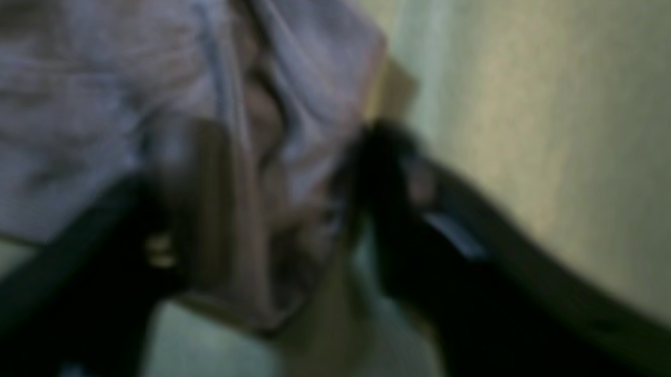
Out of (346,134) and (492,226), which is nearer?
(492,226)

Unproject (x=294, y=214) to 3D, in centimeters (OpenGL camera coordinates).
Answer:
(-1.1, -0.7, -10.8)

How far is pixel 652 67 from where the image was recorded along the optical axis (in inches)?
4.30

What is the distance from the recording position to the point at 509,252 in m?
0.069

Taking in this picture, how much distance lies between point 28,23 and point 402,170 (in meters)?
0.134

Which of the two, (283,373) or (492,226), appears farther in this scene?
(283,373)

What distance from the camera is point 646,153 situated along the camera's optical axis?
0.109m

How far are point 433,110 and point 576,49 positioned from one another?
0.037 metres

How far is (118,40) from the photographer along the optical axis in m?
0.124

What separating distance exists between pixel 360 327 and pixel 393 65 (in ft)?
0.231

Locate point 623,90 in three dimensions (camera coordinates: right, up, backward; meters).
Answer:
(0.071, 0.024, -0.110)

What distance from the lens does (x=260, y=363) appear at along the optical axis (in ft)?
0.409

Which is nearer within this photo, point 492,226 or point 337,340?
point 492,226

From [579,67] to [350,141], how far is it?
0.200 ft

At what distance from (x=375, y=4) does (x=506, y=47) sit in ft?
0.122

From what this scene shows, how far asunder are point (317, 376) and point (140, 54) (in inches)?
4.24

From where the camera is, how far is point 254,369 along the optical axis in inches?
4.99

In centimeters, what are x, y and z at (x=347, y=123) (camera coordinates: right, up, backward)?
(0.3, 1.7, -10.8)

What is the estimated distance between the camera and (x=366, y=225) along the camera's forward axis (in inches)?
4.32

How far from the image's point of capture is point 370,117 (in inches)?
4.31

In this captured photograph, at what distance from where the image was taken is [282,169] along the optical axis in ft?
0.354
